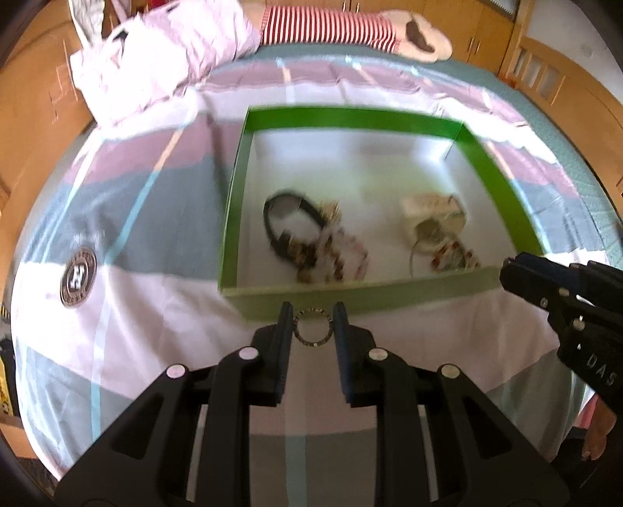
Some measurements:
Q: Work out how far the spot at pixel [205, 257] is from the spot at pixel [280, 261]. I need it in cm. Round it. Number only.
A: 7
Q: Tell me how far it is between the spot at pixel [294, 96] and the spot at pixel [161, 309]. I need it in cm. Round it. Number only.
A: 41
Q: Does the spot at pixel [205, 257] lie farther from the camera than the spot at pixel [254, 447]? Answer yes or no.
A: yes
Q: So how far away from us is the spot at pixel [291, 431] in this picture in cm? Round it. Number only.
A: 14
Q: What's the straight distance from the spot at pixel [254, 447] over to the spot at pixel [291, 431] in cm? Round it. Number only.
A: 3
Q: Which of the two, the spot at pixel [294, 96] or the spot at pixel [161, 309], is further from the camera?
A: spot at pixel [294, 96]
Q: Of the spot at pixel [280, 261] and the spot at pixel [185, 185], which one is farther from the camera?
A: spot at pixel [185, 185]
